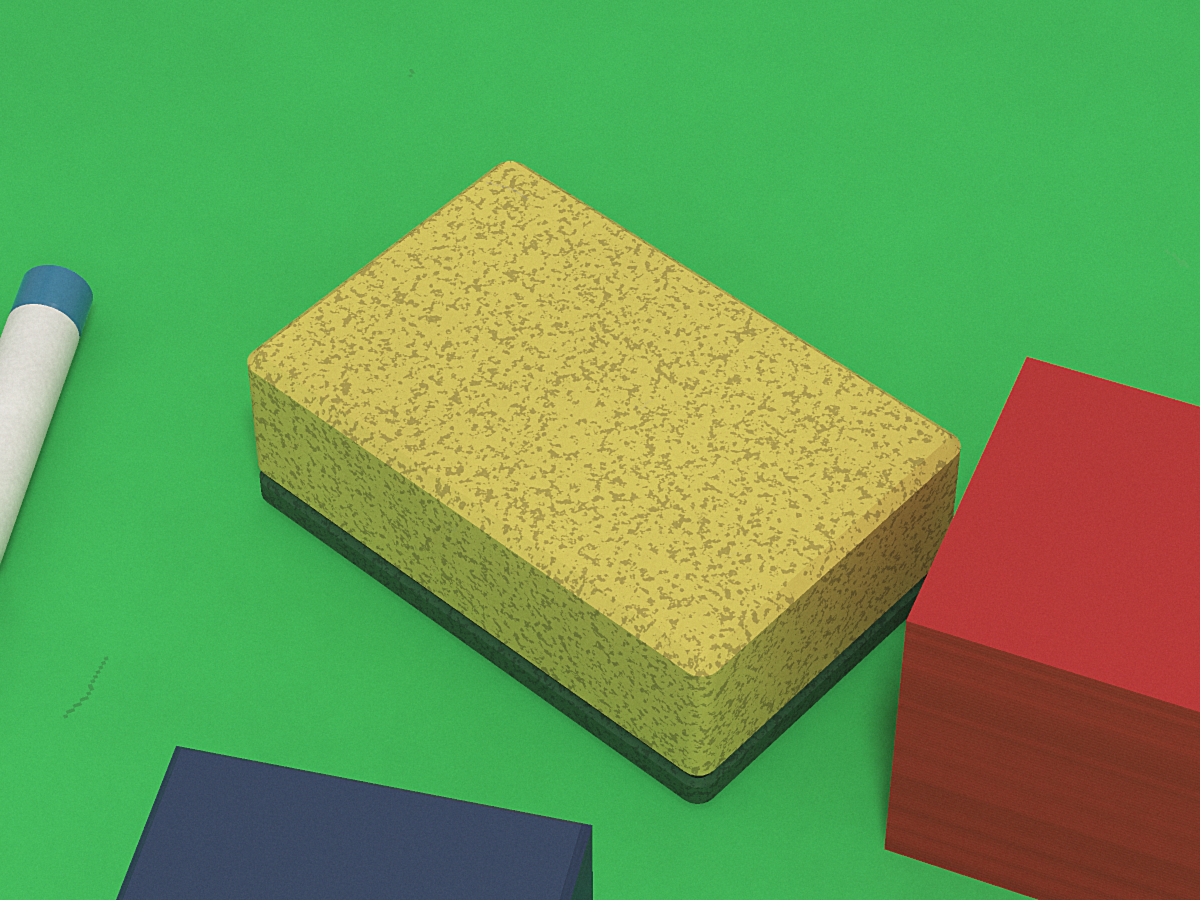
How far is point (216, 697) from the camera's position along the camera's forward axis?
1.829ft

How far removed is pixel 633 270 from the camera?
57.1cm

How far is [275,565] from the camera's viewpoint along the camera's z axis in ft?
1.886

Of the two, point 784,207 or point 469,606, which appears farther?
point 784,207

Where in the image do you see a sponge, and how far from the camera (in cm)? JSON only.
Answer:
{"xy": [604, 474], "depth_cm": 54.3}

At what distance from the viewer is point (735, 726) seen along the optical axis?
0.536 m

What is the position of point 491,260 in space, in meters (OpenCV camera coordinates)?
(-0.017, -0.030, 0.572)

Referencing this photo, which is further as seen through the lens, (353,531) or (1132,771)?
(353,531)

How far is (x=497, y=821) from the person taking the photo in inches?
18.61

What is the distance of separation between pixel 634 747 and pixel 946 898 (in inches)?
2.02

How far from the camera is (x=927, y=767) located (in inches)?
20.48

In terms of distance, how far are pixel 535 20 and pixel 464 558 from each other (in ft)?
0.482

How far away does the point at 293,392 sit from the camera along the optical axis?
55.6 cm

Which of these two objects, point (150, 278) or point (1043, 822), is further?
point (150, 278)

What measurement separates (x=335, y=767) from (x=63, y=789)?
41 millimetres

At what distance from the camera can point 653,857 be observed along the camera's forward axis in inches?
21.16

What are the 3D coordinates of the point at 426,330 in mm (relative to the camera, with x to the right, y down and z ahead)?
(-27, -18, 562)
